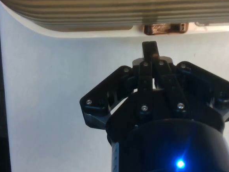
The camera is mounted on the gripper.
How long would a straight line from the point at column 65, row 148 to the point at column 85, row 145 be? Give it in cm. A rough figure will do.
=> About 4 centimetres.
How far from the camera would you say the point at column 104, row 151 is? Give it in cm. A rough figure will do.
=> About 49 centimetres.
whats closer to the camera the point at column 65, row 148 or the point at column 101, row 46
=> The point at column 101, row 46.
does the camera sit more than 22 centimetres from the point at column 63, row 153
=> Yep.
